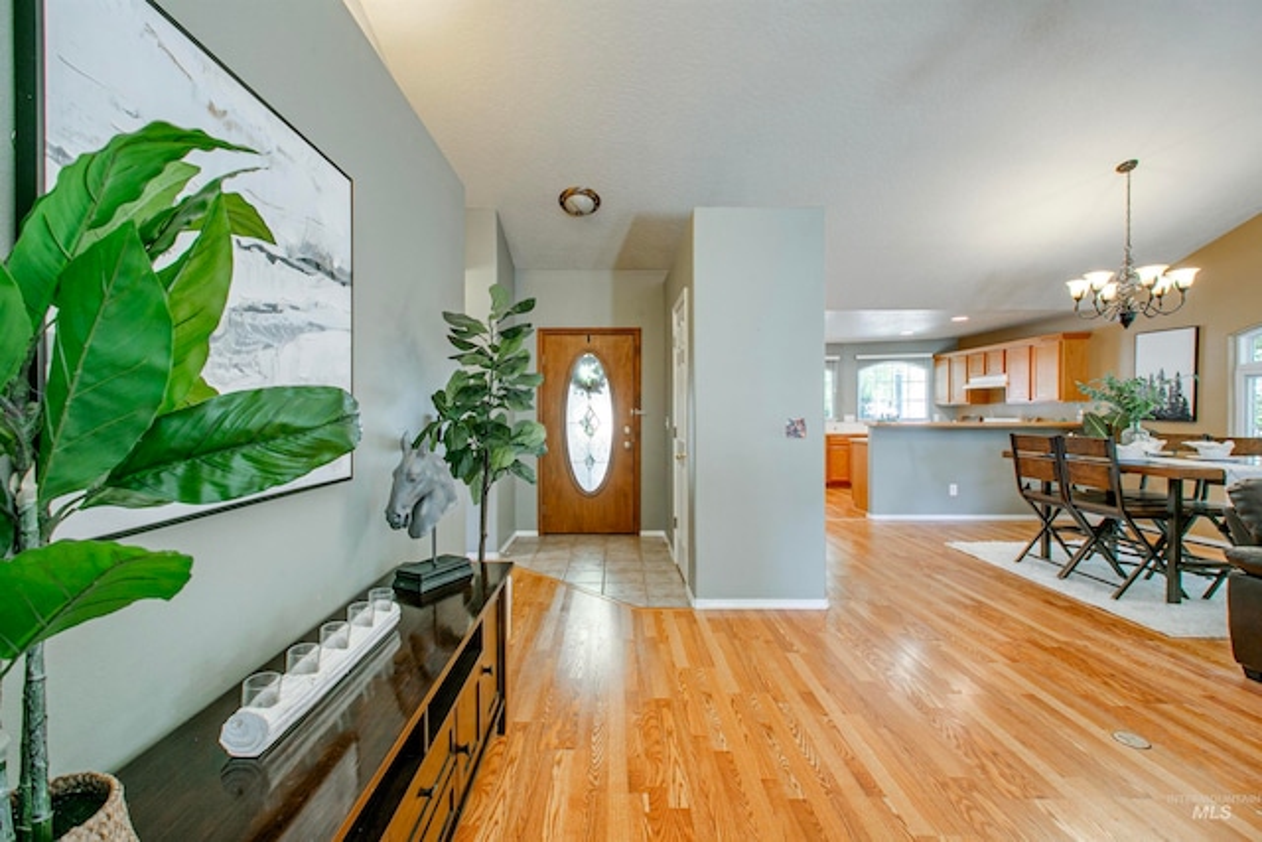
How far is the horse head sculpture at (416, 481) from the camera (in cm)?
164.9
